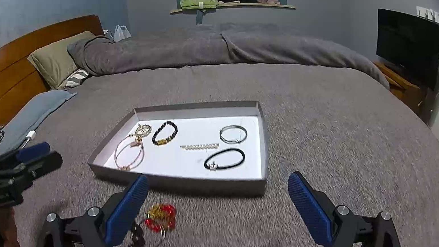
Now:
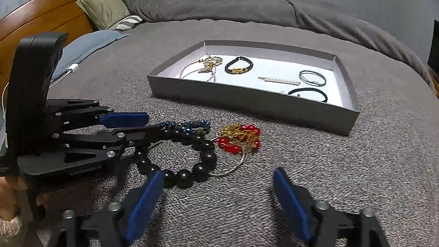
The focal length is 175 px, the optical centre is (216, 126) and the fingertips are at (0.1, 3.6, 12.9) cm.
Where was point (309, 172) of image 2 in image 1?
[215, 243]
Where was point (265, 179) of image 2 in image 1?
out of view
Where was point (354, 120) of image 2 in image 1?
[263, 185]
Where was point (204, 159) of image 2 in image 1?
[135, 240]
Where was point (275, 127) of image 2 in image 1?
[189, 202]
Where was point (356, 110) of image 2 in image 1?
[263, 177]
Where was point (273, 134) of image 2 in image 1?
[187, 211]
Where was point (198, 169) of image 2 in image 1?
out of view
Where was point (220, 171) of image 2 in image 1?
out of view
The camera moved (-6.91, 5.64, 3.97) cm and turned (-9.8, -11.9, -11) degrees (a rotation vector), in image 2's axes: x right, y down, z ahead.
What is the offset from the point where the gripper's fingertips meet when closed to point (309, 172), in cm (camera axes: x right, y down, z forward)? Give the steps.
Same point in image 1: (215, 243)
Lens distortion: too large to triangulate
Estimated depth ~ 13.4 cm
Right of the camera ~ 8.1 cm
Down from the camera ~ 4.0 cm
From the fingertips = (right, down, depth) - fingertips = (8.1, 4.0, 13.4) - (0.1, 3.6, 12.9) = (8.0, 0.4, 0.5) cm
Between the fingers? no
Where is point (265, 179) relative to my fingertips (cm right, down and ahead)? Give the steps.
Same point in image 1: out of view, so can't triangulate
Estimated depth ~ 13.6 cm
Right of the camera ~ 4.1 cm
Down from the camera ~ 4.4 cm
From the fingertips = (right, down, depth) - fingertips = (4.1, 4.4, 13.6) - (0.1, 3.6, 12.9) = (4.0, 0.8, 0.7) cm
Between the fingers? maybe
